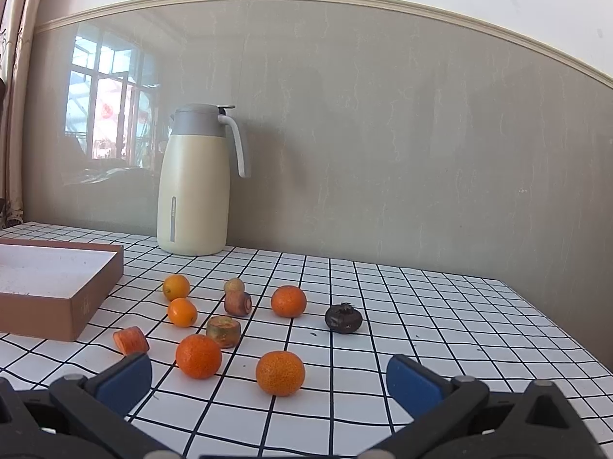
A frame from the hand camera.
(1) To swap the dark purple fruit at (342, 317) and the orange at (199, 356), which way should someone at the camera slide the dark purple fruit at (342, 317), left or right?
Solution: left
(2) A tool is carried from the dark purple fruit at (342, 317) straight over to the orange at (199, 356). Does it head left or right in the picture?
Solution: left
